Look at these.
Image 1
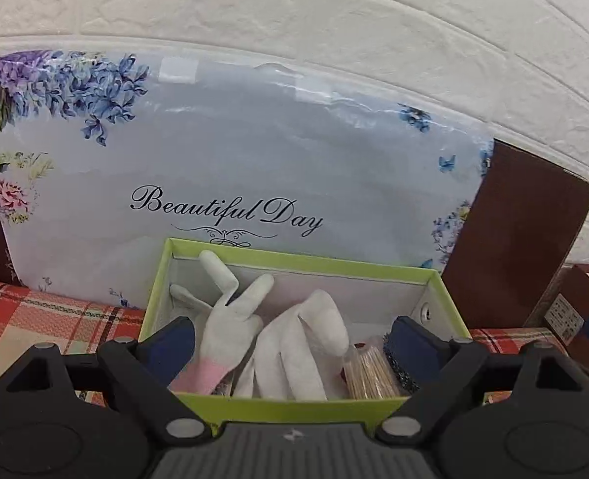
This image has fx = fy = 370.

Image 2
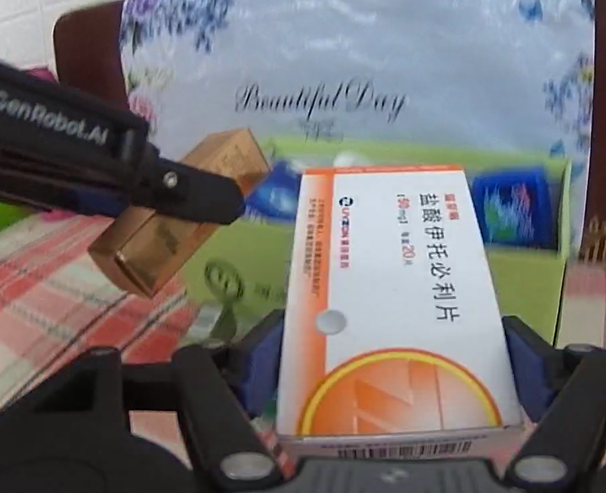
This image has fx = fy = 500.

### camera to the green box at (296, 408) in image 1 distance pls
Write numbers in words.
twenty-two centimetres

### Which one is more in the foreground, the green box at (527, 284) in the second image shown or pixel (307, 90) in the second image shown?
the green box at (527, 284) in the second image shown

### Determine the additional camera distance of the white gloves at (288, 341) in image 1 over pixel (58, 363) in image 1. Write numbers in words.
twenty centimetres

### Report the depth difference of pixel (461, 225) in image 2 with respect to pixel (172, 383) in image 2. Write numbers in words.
six centimetres

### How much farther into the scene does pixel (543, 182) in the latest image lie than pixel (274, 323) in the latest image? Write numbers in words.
eighteen centimetres

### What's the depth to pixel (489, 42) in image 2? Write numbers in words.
thirty-four centimetres

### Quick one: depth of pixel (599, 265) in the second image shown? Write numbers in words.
thirty-six centimetres

